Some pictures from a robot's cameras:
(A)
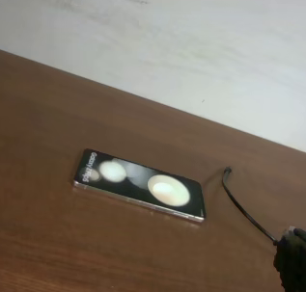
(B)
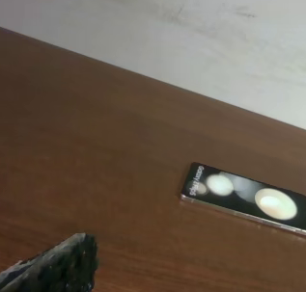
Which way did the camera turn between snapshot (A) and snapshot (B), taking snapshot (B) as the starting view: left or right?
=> right
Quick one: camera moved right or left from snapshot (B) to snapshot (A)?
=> right
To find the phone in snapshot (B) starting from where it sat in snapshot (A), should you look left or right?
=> right
